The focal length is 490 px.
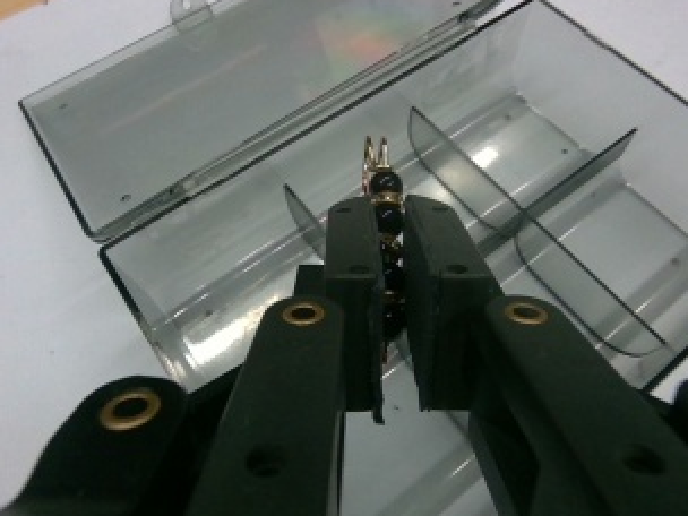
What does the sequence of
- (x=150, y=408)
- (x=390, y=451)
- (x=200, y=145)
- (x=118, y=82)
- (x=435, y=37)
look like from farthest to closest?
(x=118, y=82)
(x=200, y=145)
(x=435, y=37)
(x=390, y=451)
(x=150, y=408)

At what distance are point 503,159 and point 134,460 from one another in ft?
0.63

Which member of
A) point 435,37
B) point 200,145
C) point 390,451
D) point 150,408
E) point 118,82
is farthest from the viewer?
point 118,82

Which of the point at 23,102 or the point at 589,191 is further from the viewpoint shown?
the point at 23,102

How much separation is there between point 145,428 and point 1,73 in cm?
26.5

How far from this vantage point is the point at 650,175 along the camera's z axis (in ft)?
0.62

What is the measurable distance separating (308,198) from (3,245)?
126 mm

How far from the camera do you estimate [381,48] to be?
244 mm

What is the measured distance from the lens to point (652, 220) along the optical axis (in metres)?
0.19

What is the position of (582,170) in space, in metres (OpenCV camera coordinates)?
(0.086, -0.031, 0.175)

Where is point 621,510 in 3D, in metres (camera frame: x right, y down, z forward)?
(0.026, 0.024, 0.045)

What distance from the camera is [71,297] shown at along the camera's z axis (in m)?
0.19

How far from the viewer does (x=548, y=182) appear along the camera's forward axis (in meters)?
0.20

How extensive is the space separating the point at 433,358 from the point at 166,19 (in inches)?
9.90

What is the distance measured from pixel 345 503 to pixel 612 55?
0.18 meters

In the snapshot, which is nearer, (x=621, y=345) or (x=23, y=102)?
(x=621, y=345)

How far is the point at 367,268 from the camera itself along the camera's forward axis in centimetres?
8.6

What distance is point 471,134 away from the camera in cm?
21.5

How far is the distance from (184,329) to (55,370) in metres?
0.05

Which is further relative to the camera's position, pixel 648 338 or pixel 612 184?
pixel 612 184

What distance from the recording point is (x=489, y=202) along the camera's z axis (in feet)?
0.59

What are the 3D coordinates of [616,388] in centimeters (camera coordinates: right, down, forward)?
(3.4, 1.6, 6.0)

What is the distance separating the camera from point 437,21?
0.25m
